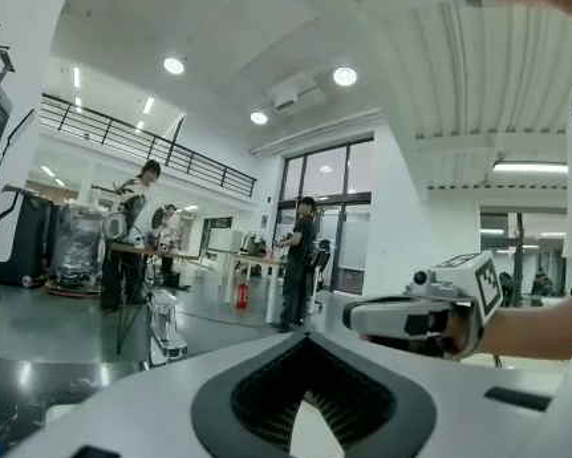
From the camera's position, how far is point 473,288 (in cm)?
15.0

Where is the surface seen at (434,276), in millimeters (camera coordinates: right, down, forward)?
(179, 58, 200)

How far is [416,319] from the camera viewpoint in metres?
0.150

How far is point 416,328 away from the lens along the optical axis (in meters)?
0.149

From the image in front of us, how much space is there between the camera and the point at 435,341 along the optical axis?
159mm

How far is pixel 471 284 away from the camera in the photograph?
15.2cm

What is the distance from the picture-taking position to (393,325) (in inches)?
5.93

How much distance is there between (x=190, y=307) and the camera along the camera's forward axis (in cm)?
189.8

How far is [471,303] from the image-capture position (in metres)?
0.146

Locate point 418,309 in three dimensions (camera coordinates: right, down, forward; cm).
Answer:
(12.0, 7.4, 15.1)

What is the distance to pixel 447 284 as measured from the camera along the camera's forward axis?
0.176m
